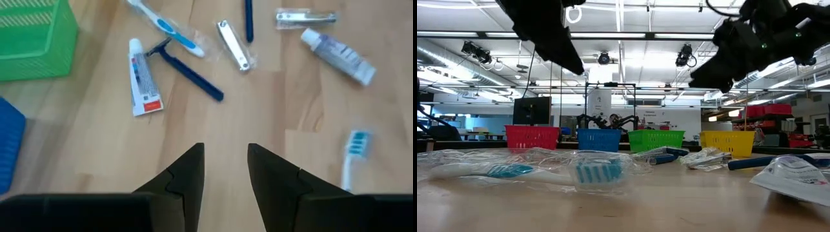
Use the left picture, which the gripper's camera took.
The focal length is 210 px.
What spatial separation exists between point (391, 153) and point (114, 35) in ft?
1.24

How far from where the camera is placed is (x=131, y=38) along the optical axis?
0.965 feet

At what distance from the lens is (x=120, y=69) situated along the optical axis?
0.28 metres

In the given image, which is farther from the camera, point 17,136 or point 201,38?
point 201,38

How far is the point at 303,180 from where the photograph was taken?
0.07 m

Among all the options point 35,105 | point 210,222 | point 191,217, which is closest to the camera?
point 191,217

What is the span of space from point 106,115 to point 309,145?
9.48 inches

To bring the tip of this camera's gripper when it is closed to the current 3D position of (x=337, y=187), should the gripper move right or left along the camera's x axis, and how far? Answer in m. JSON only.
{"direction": "right", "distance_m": 0.028}

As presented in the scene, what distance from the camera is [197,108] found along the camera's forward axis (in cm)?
25.3

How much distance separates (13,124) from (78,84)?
80mm

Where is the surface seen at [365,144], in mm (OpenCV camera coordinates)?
(165, 28, 217)

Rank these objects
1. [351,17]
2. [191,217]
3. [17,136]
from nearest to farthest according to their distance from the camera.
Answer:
[191,217]
[17,136]
[351,17]

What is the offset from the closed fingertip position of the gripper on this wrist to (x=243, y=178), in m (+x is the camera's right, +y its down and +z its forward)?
(0.028, 0.046, 0.113)

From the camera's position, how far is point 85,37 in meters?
0.30

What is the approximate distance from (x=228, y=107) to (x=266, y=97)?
0.05 m

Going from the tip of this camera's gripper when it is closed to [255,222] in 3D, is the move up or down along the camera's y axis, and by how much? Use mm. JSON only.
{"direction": "down", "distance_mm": 85}

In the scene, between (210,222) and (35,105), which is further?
(35,105)

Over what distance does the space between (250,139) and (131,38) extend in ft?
0.70

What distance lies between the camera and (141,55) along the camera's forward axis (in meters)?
0.26

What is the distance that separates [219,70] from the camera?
10.74 inches

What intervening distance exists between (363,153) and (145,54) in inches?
10.71

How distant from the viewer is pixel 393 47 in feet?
0.93

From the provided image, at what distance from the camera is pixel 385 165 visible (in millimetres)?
226

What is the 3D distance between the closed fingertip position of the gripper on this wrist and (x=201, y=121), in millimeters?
140

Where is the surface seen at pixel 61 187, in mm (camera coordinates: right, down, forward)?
(-157, 75, 222)

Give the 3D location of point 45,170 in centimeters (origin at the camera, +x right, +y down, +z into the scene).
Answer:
(-18.1, 5.9, 22.9)

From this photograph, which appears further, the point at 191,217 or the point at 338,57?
the point at 338,57
